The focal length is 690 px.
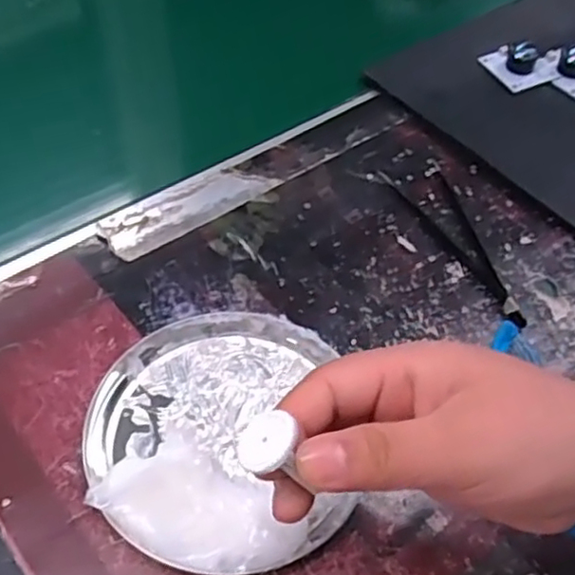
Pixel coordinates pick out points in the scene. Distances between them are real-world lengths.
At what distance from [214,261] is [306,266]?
0.051 metres

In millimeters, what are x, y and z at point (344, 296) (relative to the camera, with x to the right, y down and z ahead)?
(32, 6, 378)

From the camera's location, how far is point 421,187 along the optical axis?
0.435m

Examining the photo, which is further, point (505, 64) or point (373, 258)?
point (505, 64)

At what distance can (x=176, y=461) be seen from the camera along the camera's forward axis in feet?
0.914

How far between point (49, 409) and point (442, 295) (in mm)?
214

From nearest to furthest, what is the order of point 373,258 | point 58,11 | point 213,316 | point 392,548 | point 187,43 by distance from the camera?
point 392,548 < point 213,316 < point 373,258 < point 58,11 < point 187,43

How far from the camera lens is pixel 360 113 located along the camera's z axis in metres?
0.480

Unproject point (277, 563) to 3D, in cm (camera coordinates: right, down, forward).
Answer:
(-0.4, 11.4, 27.5)

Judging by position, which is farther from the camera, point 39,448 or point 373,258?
point 373,258

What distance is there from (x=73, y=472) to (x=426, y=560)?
0.161 meters

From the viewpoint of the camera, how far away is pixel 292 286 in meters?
0.380

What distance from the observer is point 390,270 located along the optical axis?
0.390 meters

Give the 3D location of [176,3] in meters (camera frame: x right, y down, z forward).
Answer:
(-0.135, -0.344, 0.870)

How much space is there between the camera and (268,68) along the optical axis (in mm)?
925

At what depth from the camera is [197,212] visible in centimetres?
41.2

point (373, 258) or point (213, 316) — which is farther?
point (373, 258)

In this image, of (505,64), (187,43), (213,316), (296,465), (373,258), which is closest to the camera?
(296,465)

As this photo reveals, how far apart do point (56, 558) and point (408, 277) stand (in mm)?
230

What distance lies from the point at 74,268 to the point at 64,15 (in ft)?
1.782

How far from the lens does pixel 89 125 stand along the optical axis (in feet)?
3.121

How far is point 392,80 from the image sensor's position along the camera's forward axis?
0.496 meters

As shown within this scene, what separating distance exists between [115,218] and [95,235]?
0.017 meters
